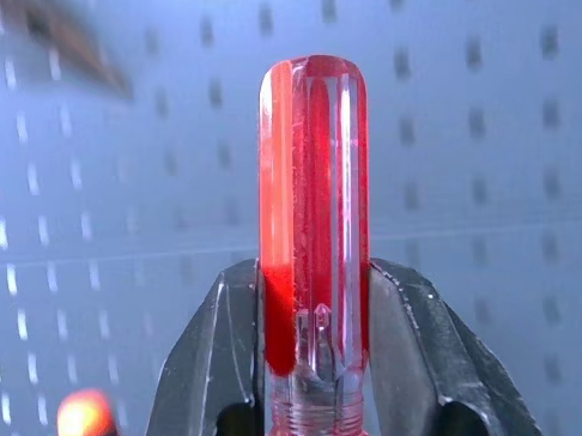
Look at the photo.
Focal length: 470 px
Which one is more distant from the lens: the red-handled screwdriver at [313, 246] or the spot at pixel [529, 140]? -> spot at pixel [529, 140]
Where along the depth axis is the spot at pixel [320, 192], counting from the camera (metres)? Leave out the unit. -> 0.095
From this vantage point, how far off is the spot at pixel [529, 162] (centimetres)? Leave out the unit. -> 19.3
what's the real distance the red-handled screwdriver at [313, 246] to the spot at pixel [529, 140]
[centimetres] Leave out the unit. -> 13.8
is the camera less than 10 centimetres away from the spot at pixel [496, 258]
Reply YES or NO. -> NO.
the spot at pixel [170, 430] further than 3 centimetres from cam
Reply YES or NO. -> YES.
